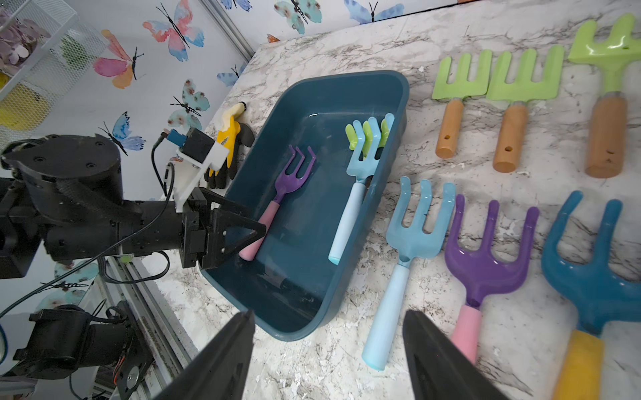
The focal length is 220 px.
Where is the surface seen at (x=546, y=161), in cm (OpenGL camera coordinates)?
(25.0, 3.9, -24.9)

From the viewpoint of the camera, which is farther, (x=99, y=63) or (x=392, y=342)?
(x=99, y=63)

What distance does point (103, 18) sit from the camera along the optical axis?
1.720 feet

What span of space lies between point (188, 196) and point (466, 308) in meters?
0.314

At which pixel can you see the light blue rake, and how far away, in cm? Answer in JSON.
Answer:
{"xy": [363, 162], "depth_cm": 32.9}

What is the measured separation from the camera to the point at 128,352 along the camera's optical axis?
16.45 inches

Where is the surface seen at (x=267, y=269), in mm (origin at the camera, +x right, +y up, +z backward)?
(-88, -107, -362)

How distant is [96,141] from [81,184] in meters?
0.041

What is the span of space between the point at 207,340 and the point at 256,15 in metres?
0.768

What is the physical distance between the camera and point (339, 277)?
0.229 metres

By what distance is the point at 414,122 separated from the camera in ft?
1.146

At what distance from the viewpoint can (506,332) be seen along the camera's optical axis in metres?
0.209

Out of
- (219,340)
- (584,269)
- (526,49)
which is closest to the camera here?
(219,340)

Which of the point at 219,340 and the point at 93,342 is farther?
the point at 93,342

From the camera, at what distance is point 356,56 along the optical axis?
0.480 metres

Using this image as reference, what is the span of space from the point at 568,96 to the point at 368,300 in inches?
12.91

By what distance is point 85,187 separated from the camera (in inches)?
6.81

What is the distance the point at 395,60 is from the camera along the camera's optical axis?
42.3cm
